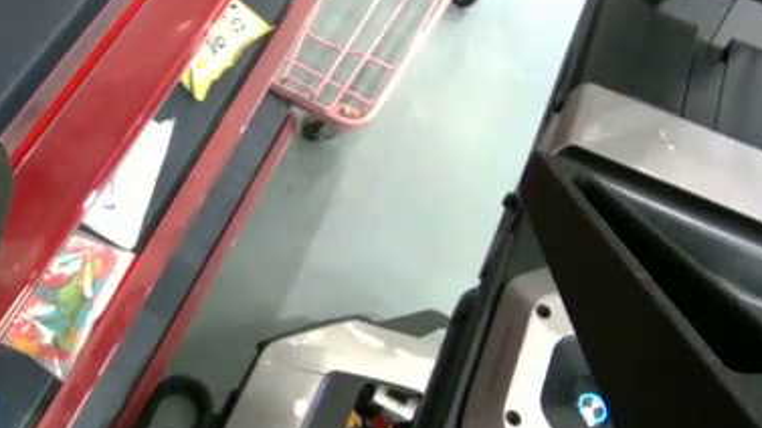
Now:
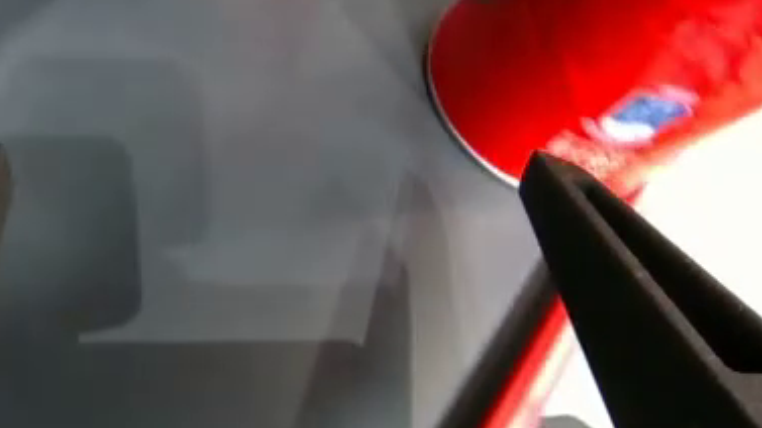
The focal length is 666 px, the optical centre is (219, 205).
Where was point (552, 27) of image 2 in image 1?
out of view
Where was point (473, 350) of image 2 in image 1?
out of view
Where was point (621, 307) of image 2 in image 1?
on the gripper
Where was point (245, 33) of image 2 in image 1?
out of view
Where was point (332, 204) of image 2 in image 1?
out of view
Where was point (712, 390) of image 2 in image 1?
on the gripper
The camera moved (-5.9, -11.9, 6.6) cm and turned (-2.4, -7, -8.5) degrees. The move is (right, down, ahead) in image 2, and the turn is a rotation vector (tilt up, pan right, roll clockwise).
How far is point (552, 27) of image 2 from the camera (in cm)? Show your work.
Same point in image 1: out of view, so can't triangulate
Estimated depth ≈ 12.9 cm
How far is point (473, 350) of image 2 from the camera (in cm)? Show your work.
Same point in image 1: out of view, so can't triangulate
Estimated depth ≈ 14.9 cm
